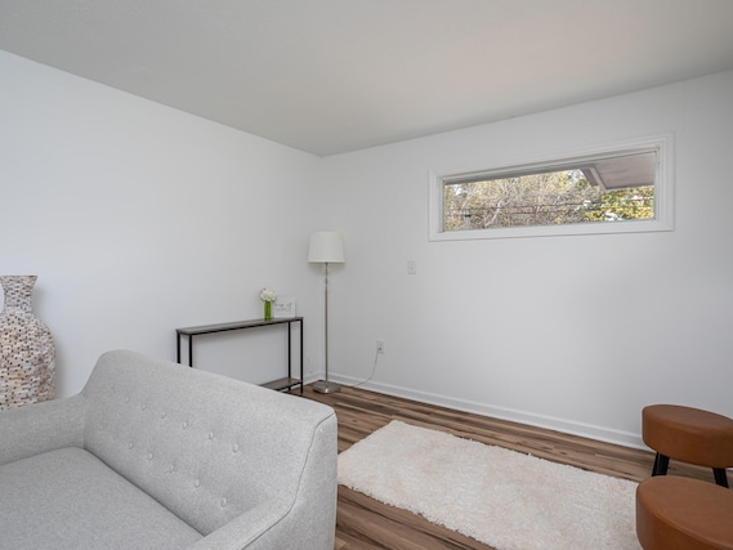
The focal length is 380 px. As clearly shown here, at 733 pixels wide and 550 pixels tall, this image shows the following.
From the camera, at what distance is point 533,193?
123 inches

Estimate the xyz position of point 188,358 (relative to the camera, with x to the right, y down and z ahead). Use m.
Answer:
(-1.40, 0.66, 3.02)

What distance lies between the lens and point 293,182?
3957 millimetres

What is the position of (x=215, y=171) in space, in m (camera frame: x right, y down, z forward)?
(-1.27, -0.87, 3.24)

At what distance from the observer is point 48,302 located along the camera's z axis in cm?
232

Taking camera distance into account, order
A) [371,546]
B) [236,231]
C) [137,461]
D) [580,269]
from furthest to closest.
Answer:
[236,231], [580,269], [371,546], [137,461]

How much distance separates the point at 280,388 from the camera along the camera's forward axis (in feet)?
11.4

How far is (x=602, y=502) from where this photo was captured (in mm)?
1971

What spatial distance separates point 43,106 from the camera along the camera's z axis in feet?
7.55

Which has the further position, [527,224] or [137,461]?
[527,224]

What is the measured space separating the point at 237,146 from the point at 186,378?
8.25ft

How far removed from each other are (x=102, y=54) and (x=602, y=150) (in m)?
3.27

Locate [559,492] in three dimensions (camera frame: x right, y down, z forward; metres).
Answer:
(1.04, 1.18, 2.07)

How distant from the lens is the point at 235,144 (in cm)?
339

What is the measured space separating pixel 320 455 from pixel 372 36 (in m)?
2.00

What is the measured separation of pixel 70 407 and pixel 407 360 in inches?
103

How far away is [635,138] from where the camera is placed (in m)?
2.64

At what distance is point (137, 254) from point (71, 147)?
30.1 inches

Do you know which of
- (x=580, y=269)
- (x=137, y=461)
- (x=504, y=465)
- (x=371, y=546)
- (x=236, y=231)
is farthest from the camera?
(x=236, y=231)

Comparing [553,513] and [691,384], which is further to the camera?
[691,384]

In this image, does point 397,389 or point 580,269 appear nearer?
point 580,269

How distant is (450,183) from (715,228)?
1.92 metres

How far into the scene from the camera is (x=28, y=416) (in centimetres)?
161
